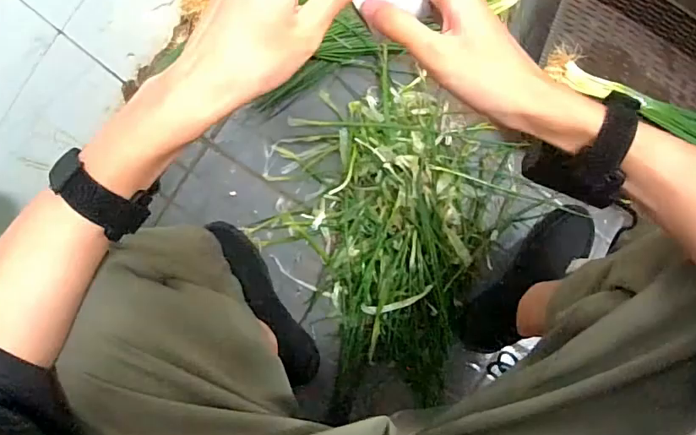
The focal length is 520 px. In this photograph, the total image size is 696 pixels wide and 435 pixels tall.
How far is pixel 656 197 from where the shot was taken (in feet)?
0.89

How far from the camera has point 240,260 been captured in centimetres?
83.2

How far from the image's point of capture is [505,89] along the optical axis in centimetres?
28.7

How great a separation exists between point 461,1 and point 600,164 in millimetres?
131

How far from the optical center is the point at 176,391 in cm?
33.9

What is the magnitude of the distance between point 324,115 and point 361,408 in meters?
0.48

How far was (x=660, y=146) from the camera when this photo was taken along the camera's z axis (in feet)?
0.86

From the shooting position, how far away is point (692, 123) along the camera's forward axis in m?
0.82

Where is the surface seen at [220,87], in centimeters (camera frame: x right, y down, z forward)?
(-6.9, -7.1, 26.9)

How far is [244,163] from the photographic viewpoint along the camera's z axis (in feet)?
2.77

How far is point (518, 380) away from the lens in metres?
0.42

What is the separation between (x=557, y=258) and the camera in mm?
824

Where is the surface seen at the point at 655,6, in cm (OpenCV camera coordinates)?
(58.1, -39.6, 79.0)

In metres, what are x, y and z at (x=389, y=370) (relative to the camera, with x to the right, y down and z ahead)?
(0.066, 0.241, 0.793)
